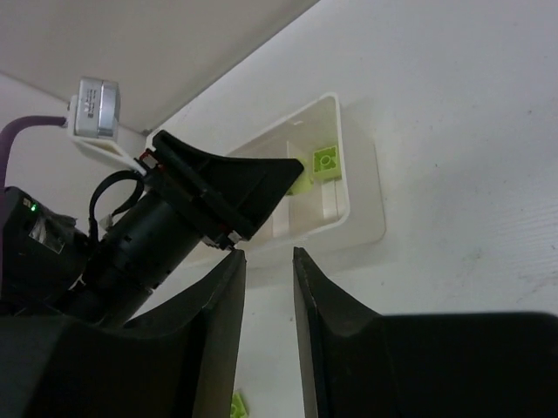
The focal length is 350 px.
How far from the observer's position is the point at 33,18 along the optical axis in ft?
2.014

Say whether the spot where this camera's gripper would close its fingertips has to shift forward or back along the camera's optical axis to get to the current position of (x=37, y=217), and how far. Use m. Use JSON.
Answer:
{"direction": "forward", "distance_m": 0.041}

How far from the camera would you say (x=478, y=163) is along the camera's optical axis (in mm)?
314

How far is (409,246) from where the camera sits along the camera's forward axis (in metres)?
0.339

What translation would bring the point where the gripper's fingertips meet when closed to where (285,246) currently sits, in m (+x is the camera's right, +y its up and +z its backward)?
(0.010, -0.015, -0.199)

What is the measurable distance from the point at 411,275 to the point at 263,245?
14.7 centimetres

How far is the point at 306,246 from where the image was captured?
0.359m

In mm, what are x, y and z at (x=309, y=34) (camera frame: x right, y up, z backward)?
(46, 280, -541)

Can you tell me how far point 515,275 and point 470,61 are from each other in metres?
0.215

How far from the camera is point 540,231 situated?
0.267m

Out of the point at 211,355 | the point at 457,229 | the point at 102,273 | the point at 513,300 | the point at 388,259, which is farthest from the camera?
the point at 388,259

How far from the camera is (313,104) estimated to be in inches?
13.90

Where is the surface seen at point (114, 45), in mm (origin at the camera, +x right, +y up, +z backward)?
(-327, 327, -671)

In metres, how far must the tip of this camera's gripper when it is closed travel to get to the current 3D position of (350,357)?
0.106

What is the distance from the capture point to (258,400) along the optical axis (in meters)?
0.421

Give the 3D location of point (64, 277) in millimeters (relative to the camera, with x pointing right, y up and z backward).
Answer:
(-129, -39, -204)

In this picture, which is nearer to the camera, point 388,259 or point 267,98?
point 388,259

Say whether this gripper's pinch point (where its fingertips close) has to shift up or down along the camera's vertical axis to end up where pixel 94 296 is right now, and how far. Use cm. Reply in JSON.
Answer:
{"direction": "down", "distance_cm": 3.8}

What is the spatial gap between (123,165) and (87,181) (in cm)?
72.4

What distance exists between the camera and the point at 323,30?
1.702 feet

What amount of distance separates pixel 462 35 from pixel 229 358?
1.308ft

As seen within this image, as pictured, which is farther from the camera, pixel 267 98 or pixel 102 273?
pixel 267 98

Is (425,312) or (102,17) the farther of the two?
(102,17)

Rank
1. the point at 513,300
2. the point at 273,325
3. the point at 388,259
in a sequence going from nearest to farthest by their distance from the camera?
the point at 513,300, the point at 388,259, the point at 273,325

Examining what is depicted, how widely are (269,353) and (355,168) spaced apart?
0.836 ft

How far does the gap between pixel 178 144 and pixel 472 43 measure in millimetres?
314

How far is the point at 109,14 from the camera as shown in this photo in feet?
1.976
